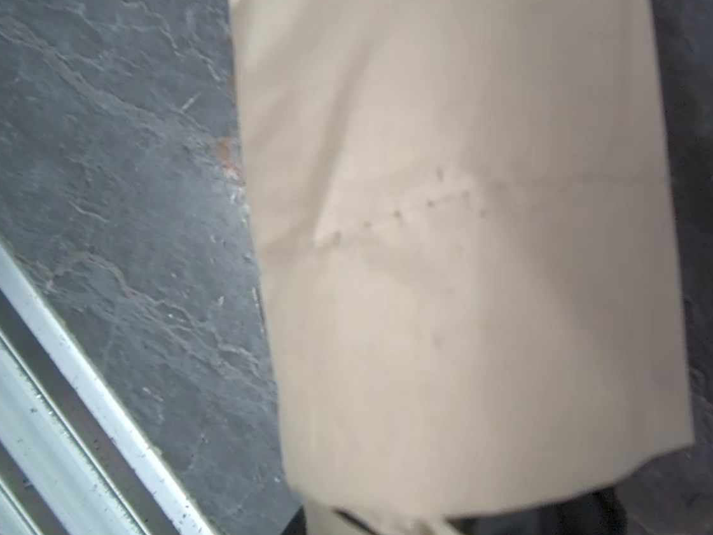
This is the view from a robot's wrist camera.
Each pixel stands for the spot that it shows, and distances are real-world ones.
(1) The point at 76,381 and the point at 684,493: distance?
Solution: The distance of the point at 76,381 from the point at 684,493 is about 16.5cm.
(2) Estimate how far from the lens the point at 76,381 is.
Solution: Seen from the camera, the point at 76,381 lies at a depth of 13.7cm.
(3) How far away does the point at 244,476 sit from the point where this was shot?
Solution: The camera sees the point at 244,476 at a depth of 12.2cm.
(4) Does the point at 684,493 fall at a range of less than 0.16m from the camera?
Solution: yep
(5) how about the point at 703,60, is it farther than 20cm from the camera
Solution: nope
